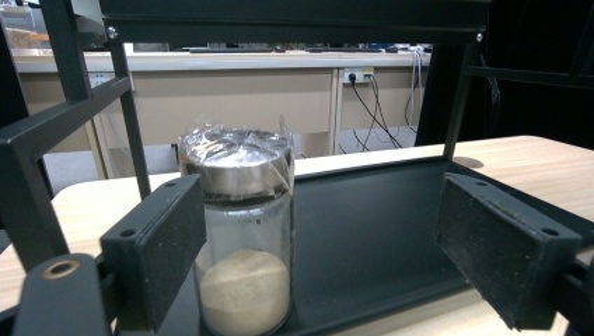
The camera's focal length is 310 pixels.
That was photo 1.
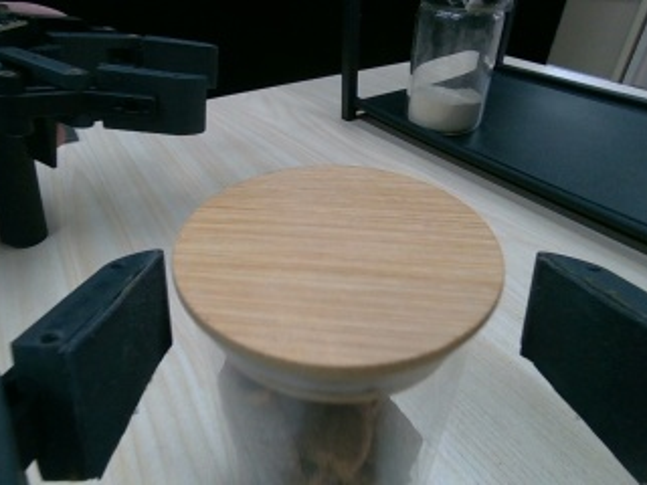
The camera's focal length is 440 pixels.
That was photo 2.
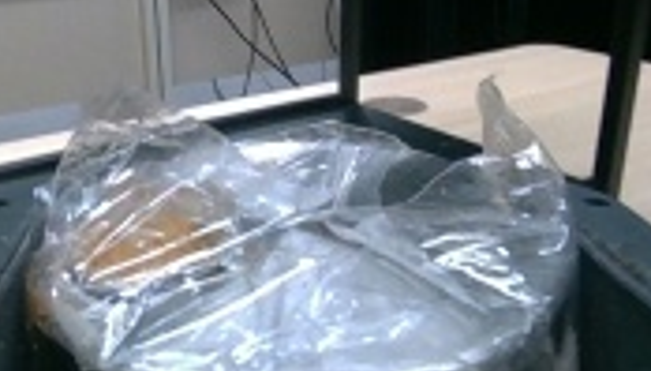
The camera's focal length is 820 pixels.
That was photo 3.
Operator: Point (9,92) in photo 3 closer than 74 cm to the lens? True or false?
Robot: False
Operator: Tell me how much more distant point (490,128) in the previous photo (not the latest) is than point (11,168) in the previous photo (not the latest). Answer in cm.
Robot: 13.2
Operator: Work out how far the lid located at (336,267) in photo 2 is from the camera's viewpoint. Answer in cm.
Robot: 8.5
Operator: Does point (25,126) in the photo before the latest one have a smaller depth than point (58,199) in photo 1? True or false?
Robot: True
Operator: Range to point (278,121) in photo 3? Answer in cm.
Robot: 52.0
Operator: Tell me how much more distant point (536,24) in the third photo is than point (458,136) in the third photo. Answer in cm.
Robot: 101.4
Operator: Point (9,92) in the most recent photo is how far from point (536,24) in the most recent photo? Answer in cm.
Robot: 105.0
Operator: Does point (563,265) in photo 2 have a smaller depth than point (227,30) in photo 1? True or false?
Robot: True
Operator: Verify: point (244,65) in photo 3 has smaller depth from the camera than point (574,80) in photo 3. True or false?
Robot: False
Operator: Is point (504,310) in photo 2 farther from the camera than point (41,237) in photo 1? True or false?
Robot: True
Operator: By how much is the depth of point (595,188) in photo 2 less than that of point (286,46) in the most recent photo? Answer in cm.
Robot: 166.1
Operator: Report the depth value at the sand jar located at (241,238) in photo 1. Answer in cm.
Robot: 14.2
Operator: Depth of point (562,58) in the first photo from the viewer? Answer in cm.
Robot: 101.6
